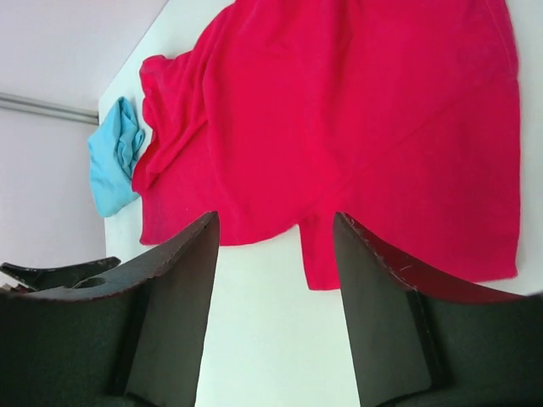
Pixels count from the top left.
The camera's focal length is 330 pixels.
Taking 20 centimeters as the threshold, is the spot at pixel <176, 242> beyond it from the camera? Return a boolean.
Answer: false
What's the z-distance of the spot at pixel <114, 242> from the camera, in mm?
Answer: Depth: 793 millimeters.
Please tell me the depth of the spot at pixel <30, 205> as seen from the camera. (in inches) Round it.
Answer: I'd estimate 31 inches.
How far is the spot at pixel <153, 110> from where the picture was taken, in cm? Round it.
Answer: Approximately 60 centimeters.
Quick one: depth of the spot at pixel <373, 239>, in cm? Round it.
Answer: The camera is 11 centimeters from the spot at pixel <373, 239>.
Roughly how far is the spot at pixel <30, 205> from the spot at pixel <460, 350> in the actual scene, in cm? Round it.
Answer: About 98 centimeters apart.
